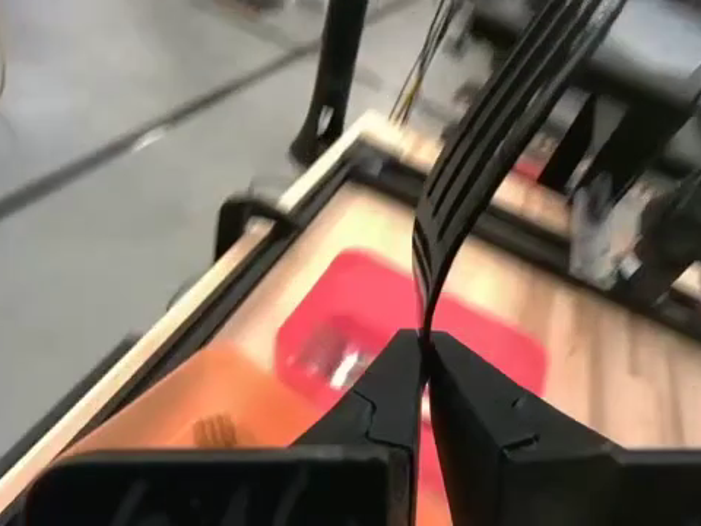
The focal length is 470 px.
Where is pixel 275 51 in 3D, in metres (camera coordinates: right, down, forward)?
(-0.434, -1.233, 2.797)

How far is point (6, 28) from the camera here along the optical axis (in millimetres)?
2234

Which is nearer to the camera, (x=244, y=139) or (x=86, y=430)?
(x=86, y=430)

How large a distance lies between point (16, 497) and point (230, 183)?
5.564 ft

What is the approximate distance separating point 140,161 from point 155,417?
175.3cm

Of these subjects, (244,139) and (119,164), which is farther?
(244,139)

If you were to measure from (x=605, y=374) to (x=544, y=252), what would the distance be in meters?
0.155

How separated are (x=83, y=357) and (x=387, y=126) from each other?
3.384 ft

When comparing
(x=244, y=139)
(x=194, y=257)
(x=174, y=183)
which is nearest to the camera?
(x=194, y=257)

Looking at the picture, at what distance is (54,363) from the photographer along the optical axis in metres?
1.221

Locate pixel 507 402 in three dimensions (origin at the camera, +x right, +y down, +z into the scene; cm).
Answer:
(2.3, 2.1, 6.9)

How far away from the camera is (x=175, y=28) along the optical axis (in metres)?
2.666

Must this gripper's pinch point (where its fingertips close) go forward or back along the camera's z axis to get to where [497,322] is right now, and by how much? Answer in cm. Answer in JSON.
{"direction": "forward", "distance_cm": 27.3}

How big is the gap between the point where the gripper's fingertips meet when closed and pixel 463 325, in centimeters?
29.7

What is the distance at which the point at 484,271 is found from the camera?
0.512 meters

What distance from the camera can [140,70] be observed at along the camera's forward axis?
7.477 ft

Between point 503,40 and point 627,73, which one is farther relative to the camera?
point 503,40

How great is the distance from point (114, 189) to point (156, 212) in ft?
0.597

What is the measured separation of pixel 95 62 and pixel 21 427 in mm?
1773

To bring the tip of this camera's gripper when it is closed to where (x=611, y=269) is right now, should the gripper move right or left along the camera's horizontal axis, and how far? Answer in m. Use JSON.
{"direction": "right", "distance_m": 0.286}

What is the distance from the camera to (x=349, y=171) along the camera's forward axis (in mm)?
556

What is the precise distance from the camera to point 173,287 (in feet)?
4.811

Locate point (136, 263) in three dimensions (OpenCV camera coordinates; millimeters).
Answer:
(-656, 2, 1497)

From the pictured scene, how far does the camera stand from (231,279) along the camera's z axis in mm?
397

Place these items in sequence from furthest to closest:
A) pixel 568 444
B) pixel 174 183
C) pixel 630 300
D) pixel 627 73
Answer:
pixel 174 183, pixel 627 73, pixel 630 300, pixel 568 444

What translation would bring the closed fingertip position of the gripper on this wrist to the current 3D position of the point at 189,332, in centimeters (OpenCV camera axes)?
(-13.7, 3.2, 25.1)

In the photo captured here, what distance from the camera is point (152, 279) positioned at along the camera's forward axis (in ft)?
4.808
